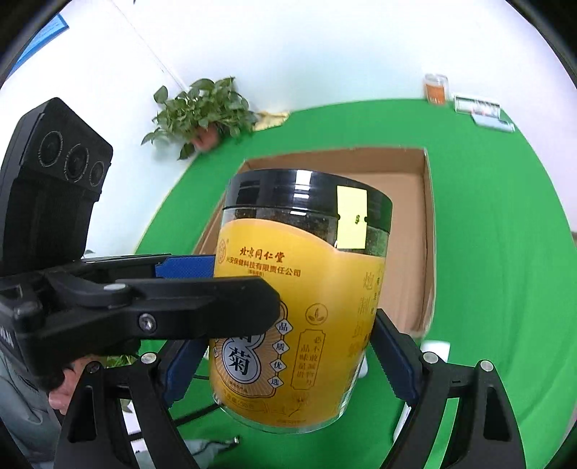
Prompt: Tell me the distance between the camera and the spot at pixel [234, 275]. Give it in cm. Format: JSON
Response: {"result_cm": 8.1}

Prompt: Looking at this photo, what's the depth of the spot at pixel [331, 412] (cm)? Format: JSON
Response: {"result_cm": 8.4}

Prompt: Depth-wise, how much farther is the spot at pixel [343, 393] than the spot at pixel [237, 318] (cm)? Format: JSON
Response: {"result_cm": 2.3}

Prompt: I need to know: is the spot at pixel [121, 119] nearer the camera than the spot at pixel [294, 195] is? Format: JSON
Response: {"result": false}

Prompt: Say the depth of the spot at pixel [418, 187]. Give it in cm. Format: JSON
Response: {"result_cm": 35.8}

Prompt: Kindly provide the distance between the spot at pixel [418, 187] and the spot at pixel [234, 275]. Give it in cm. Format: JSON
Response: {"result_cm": 40.3}

